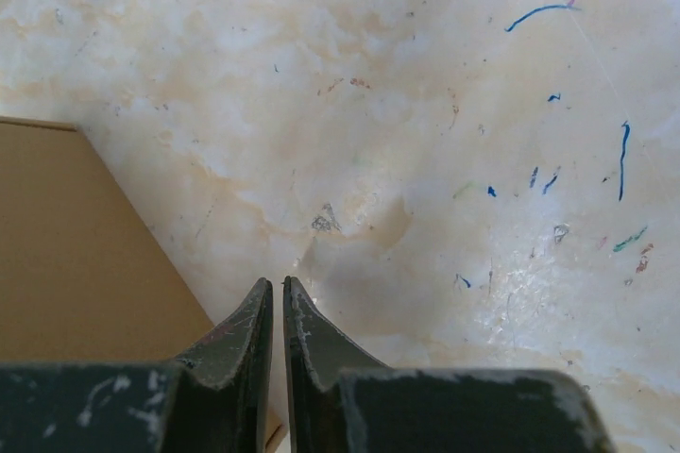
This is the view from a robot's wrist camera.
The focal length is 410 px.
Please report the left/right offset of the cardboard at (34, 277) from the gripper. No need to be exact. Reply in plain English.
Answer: The TCP must translate sideways to align with the cardboard, by 82 millimetres left.
